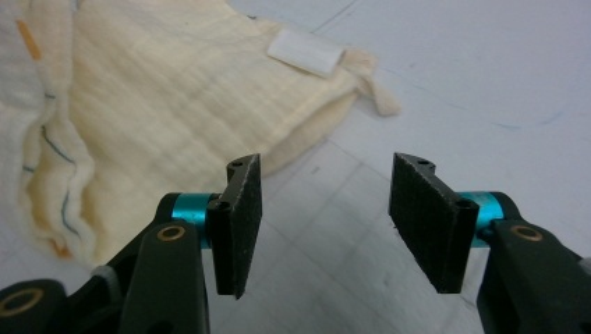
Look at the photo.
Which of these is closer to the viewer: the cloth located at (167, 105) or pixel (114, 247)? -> Pixel (114, 247).
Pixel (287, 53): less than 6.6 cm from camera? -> No.
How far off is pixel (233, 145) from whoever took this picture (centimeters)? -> 12.0 cm.
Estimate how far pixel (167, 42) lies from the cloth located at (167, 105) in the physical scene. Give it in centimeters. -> 4.6 cm.
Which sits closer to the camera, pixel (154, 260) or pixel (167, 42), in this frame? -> Pixel (154, 260).
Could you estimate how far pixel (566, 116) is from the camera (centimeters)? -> 15.0 cm.
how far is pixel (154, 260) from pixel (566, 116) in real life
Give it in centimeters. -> 19.2 cm.
